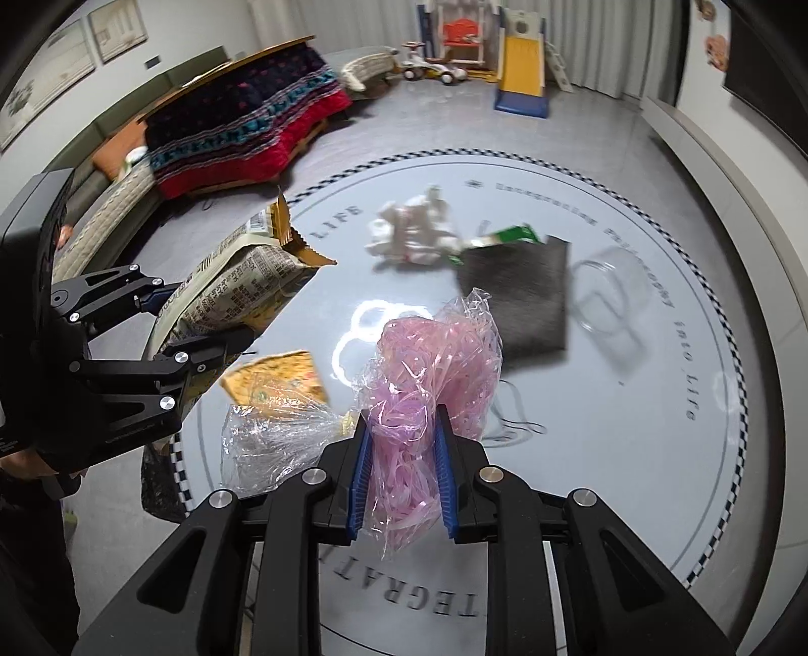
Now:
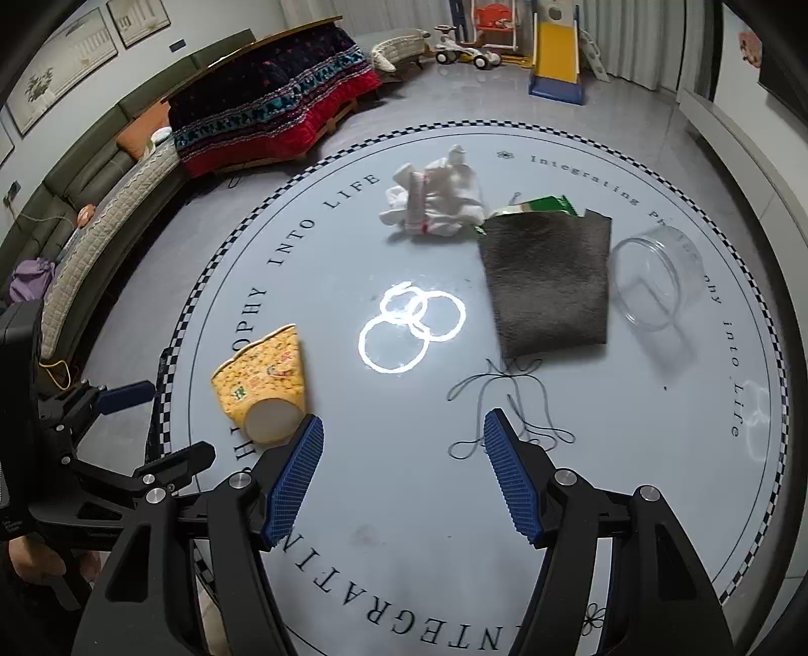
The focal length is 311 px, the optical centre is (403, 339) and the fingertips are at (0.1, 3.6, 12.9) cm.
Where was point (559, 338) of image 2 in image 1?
[526, 348]
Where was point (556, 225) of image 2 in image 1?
[521, 253]
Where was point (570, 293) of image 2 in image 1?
[533, 311]
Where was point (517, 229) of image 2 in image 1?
[487, 259]
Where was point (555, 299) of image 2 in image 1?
[521, 316]
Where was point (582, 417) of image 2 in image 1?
[549, 411]
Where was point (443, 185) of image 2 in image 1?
[422, 220]
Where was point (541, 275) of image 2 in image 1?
[508, 297]
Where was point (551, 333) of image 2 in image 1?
[519, 345]
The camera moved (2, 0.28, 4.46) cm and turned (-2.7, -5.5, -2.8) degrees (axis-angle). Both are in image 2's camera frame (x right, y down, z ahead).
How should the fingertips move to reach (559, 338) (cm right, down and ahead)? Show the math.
Same point in image 1: (526, 348)
Lens distortion: small
Without the rotation = (526, 348) rotated by (2.7, 5.5, 2.8) degrees = (562, 340)
Disparity in x = 562 − 559 = 3 px, too small to triangulate
Depth ≈ 20.7 cm
Right of the camera ≈ 11.4 cm
Down from the camera ≈ 0.0 cm
Offset = (right, down, depth) − fingertips = (11.4, 0.0, 20.7) − (0.1, 3.6, 12.9) = (11.3, -3.6, 7.8) cm
Between the fingers? no
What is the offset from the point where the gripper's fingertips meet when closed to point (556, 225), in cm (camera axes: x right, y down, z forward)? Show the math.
Same point in image 1: (521, 253)
Lens distortion: too large to triangulate
Depth ≈ 21.6 cm
Right of the camera ≈ 12.3 cm
Down from the camera ≈ -9.2 cm
Offset = (right, down, depth) − fingertips = (12.3, -9.2, 21.6) − (0.1, 3.6, 12.9) = (12.2, -12.8, 8.7) cm
Between the fingers? no
